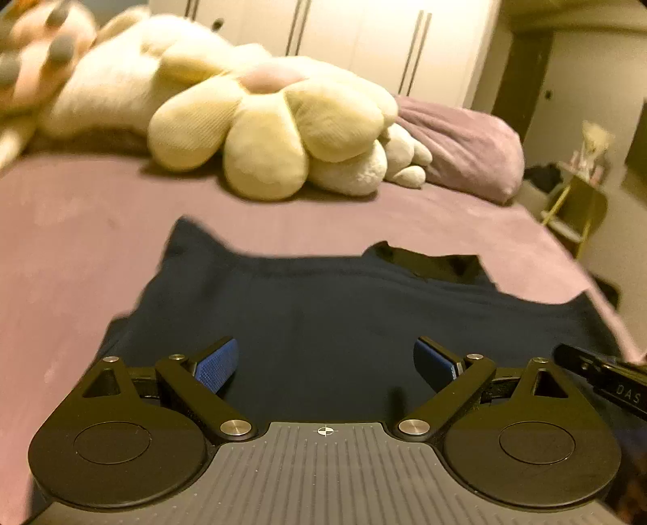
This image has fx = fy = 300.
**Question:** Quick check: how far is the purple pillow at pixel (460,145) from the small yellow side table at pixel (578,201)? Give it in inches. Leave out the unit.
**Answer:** 69.4

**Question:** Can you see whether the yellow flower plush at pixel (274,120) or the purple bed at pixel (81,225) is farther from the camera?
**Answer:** yellow flower plush

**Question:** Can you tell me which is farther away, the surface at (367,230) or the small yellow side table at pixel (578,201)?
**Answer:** small yellow side table at pixel (578,201)

